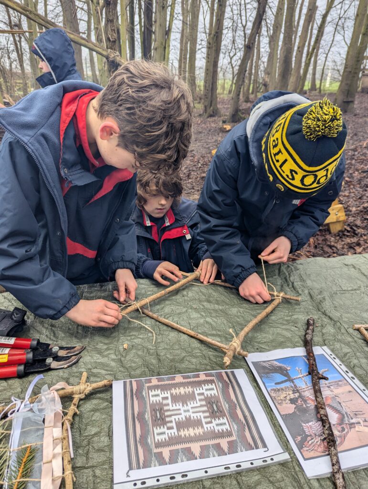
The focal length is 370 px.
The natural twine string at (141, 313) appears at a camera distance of 40 inches.
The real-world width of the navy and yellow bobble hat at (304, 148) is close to 7 inches.
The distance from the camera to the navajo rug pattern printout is 29 inches.
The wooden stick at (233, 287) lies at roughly 46 inches from the camera.
